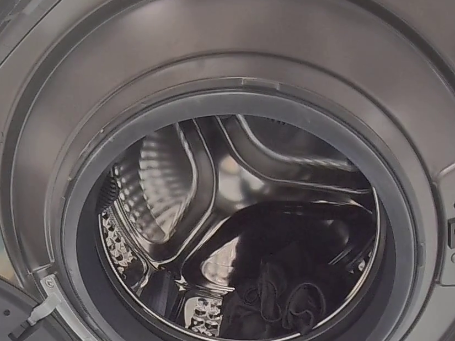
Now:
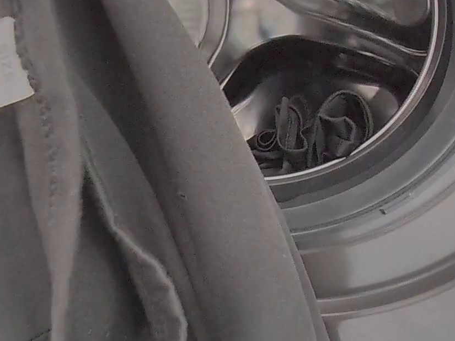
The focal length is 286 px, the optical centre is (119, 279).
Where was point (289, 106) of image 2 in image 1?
[268, 280]
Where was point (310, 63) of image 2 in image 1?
[280, 213]
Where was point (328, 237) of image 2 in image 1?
out of view
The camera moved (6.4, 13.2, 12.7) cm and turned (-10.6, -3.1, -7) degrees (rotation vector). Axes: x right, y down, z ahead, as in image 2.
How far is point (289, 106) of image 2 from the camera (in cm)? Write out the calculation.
In image 1: (268, 280)
Lens distortion: too large to triangulate
Estimated depth: about 22.5 cm
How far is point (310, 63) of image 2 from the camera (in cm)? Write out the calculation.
In image 1: (280, 213)
Lens distortion: too large to triangulate
Estimated depth: about 28.1 cm
